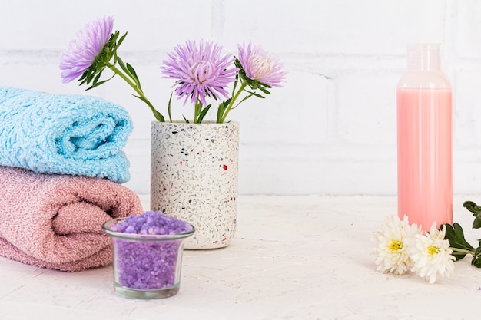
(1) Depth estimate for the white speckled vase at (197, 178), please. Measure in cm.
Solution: 80.7 centimeters
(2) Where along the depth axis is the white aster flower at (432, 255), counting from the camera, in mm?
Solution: 722 millimeters
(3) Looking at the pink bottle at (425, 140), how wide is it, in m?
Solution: 0.045 meters
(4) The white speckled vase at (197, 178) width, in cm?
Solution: 7.4 centimeters
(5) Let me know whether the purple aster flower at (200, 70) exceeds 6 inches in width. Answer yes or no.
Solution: No
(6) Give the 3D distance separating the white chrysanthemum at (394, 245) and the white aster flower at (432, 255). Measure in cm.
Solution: 3.7 centimeters
